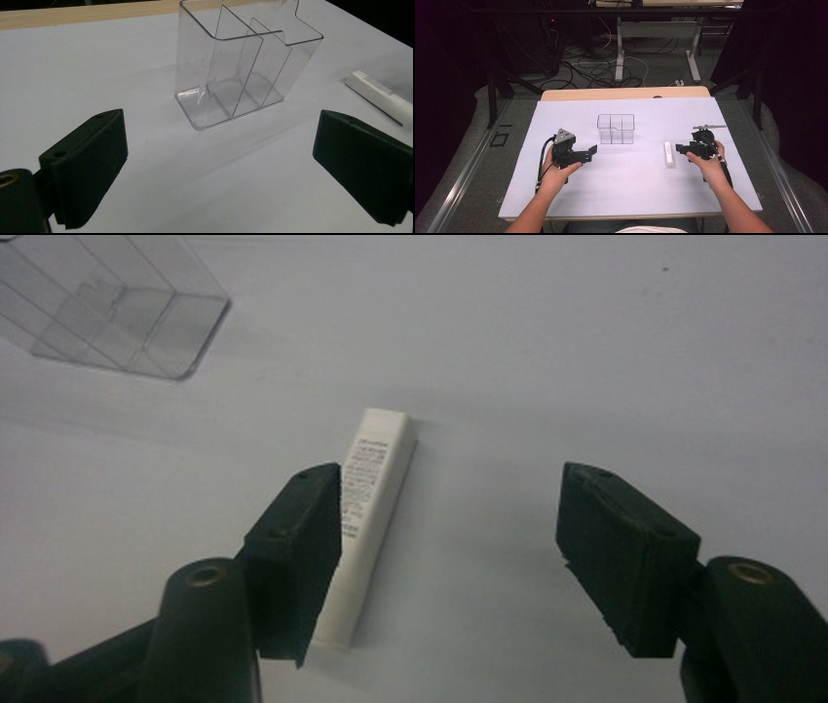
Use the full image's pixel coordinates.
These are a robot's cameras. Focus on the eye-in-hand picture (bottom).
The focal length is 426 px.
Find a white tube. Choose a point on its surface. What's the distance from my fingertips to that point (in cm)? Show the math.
Where the fingertips would meet: at (447, 494), depth ≈ 11.2 cm
White tube: at (368, 519), depth ≈ 14.6 cm
Forward = object depth − fingertip depth = 14.6 − 11.2 = 3.4 cm
Right of the fingertips ≈ -2.4 cm
Down from the fingertips ≈ 1.1 cm
Distance = √(forward² + right² + down²) = √(3.4² + (-2.4)² + 1.1²) = 4.3 cm
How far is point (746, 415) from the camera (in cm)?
15.4
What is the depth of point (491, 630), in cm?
14.4
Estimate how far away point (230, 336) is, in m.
0.229
